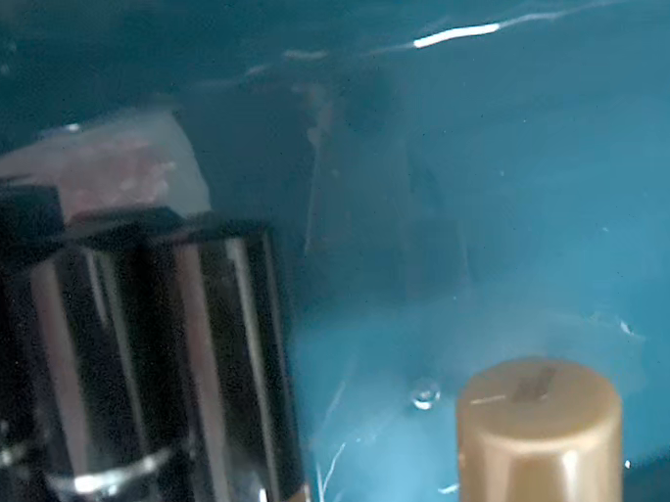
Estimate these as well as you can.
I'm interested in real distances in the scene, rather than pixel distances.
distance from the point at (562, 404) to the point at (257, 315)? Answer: Just about 6.5 centimeters.
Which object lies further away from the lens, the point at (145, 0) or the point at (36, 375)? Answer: The point at (36, 375) is more distant.
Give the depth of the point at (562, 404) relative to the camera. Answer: Its depth is about 7.0 centimeters.
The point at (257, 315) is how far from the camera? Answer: The depth is 12.3 centimeters.
